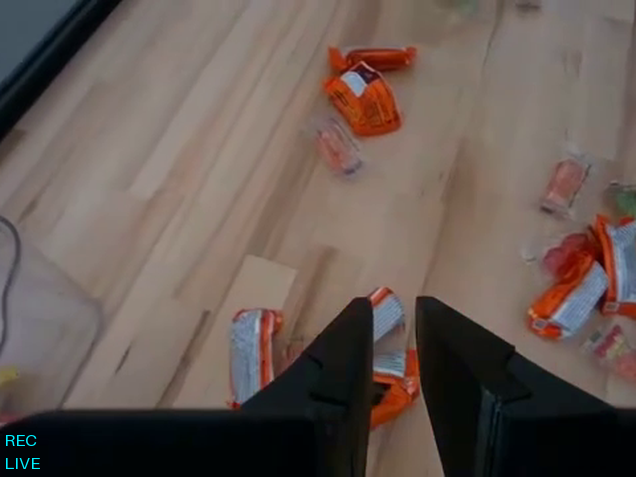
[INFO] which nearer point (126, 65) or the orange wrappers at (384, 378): the orange wrappers at (384, 378)
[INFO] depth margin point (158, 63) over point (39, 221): 7.1 centimetres
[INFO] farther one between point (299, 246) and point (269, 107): point (269, 107)
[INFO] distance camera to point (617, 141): 36.2 centimetres
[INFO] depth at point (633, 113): 37.4 centimetres
